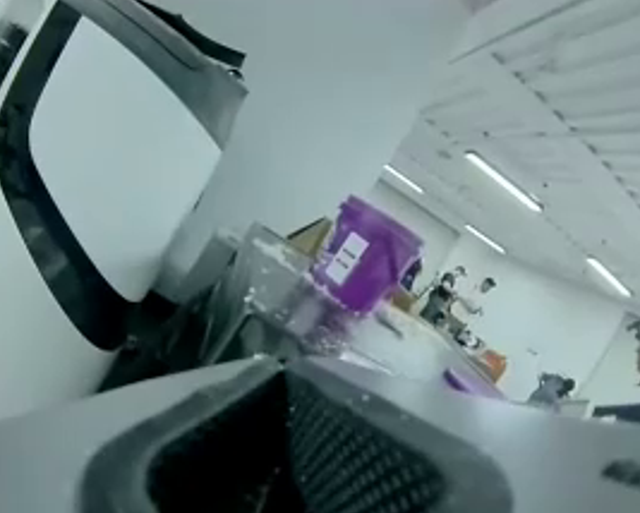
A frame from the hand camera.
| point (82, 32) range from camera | 12.4 inches |
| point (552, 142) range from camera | 116.7 inches |
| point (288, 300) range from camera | 17.6 inches |
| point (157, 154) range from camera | 16.9 inches |
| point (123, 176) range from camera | 16.4 inches |
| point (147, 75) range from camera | 14.7 inches |
